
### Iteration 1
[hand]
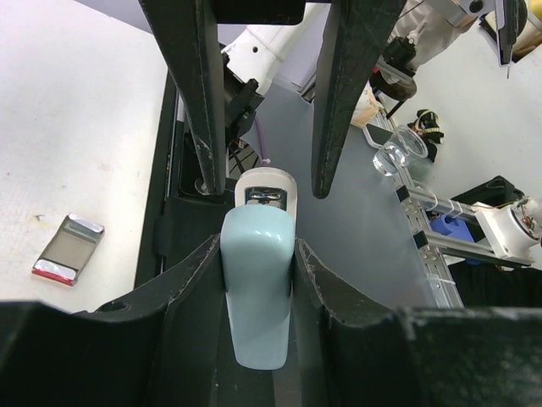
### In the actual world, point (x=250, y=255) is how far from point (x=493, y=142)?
~245.3 cm

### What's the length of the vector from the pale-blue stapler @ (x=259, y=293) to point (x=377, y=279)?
~48.4 cm

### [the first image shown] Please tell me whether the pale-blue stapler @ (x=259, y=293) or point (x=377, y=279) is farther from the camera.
point (x=377, y=279)


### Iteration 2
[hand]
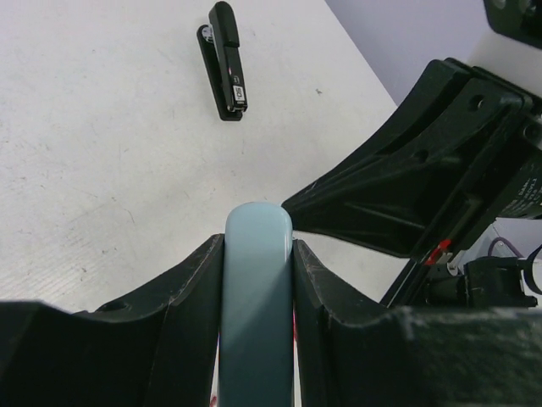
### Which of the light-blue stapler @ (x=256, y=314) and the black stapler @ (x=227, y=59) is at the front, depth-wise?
the light-blue stapler

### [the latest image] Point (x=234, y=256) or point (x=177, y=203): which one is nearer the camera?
point (x=234, y=256)

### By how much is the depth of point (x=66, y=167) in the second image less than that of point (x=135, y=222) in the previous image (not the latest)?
6.8 cm


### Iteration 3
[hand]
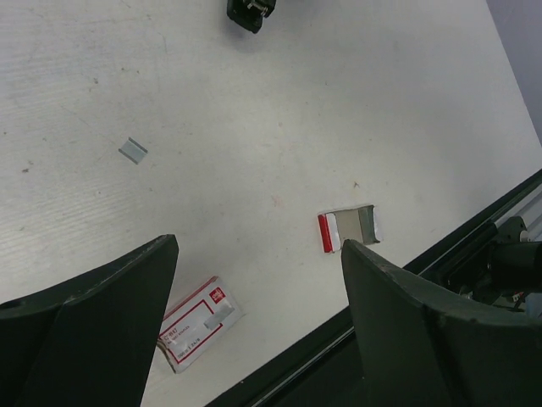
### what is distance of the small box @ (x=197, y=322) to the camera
~25.3 cm

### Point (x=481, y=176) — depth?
~46.7 cm

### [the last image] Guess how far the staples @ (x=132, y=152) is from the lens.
~26.1 cm


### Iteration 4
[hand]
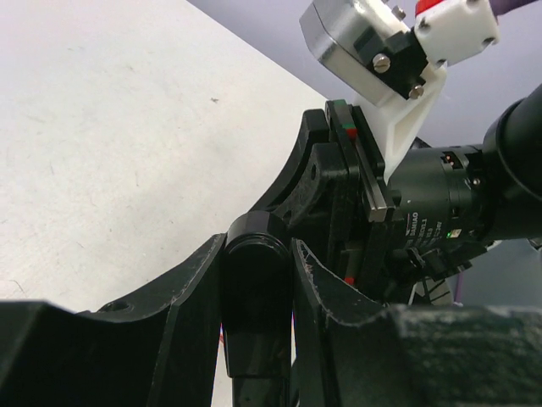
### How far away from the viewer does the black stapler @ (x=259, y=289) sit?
~13.4 cm

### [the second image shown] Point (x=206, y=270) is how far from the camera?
~10.6 cm


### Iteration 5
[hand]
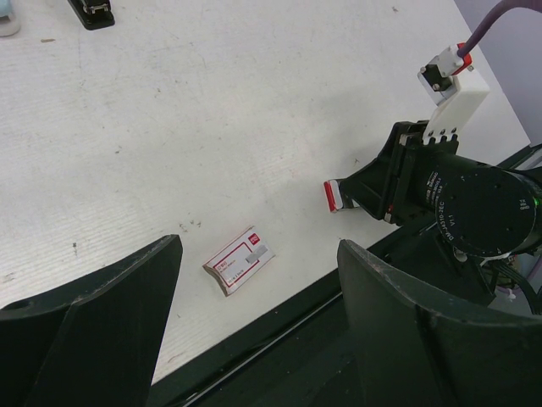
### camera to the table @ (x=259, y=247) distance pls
~35.0 cm

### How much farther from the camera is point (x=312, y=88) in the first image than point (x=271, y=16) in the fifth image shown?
30.5 cm

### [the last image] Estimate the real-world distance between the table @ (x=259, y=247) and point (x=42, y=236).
~19.8 cm

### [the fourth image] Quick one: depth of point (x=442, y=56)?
~10.7 cm

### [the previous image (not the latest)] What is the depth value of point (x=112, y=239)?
~39.1 cm

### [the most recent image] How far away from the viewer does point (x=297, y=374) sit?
~34.7 cm

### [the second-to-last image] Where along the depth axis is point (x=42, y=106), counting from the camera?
~44.5 cm

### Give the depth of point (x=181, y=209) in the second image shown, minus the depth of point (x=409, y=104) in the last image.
-13.4 cm

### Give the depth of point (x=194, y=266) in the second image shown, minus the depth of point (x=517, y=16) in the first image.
-36.4 cm

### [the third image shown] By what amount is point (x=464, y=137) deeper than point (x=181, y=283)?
~19.8 cm

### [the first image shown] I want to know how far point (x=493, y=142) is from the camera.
~207.6 cm

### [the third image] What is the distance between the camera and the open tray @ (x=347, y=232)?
~34.1 cm

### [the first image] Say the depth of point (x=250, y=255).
~12.3 cm

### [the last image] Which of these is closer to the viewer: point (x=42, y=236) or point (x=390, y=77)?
point (x=42, y=236)

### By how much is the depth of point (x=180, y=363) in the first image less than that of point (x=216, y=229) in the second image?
31.7 cm

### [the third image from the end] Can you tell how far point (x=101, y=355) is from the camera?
~8.6 cm

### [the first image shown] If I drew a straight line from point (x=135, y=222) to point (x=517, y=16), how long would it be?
~59.4 cm

